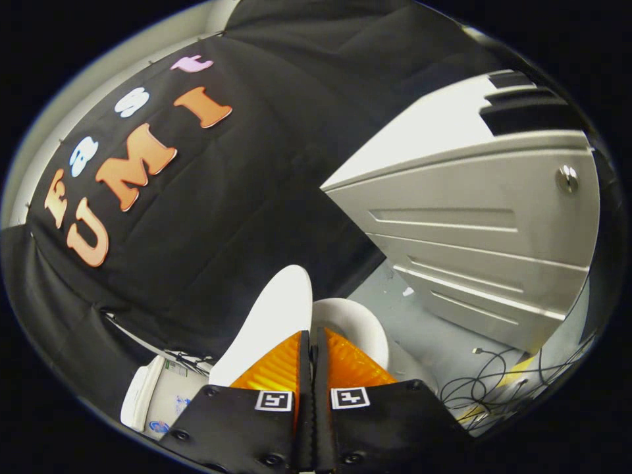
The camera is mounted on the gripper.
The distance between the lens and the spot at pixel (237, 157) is 89.9 centimetres.
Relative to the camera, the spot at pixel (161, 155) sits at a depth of 77.6 centimetres.
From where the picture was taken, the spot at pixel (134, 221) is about 80.4 centimetres away.
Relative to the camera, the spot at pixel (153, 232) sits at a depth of 85.5 centimetres.
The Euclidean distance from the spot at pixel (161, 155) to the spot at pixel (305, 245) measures 95.9 centimetres.
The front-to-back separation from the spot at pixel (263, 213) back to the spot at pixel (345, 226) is 15.8 centimetres.
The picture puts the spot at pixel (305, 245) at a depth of 111.8 centimetres.
